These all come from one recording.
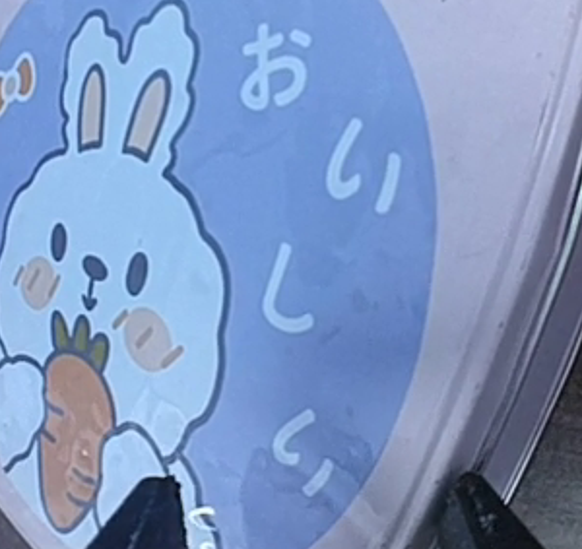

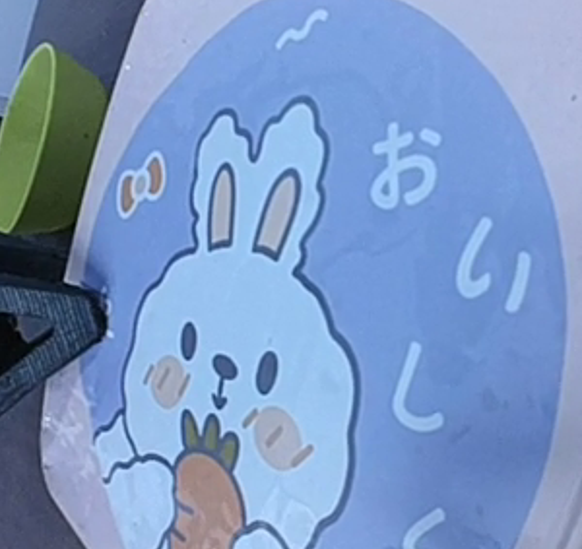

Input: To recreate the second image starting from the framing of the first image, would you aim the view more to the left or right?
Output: left
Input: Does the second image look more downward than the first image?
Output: no
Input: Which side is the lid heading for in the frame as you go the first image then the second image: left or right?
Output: right
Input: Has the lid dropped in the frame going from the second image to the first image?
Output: no
